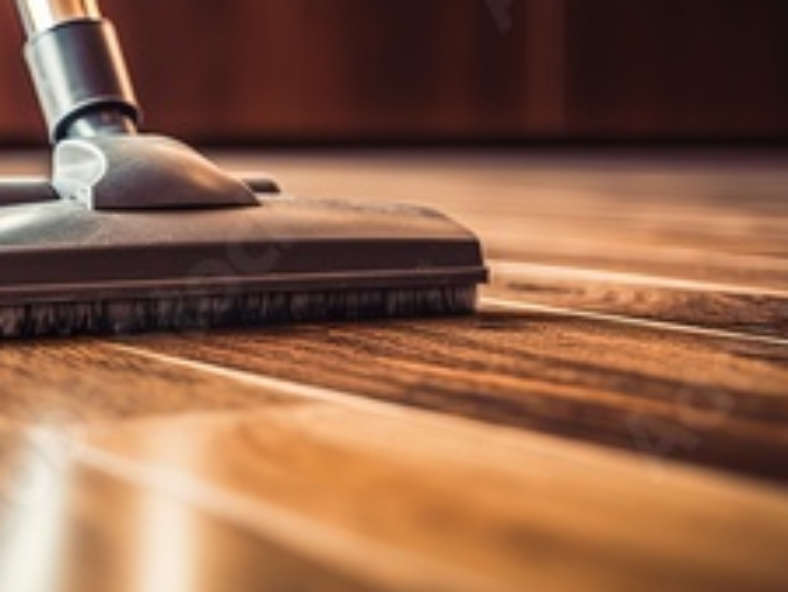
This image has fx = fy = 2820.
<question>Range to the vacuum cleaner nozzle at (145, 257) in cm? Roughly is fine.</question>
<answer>119 centimetres.</answer>
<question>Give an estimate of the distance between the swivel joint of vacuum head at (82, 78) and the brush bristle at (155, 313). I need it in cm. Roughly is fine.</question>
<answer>15 centimetres.</answer>
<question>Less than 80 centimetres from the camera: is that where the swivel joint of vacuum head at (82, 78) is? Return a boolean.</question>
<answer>False</answer>
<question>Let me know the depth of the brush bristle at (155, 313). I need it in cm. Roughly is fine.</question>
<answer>120 centimetres.</answer>
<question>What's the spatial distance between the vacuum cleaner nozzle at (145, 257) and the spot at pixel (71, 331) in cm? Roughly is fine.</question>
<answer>4 centimetres.</answer>
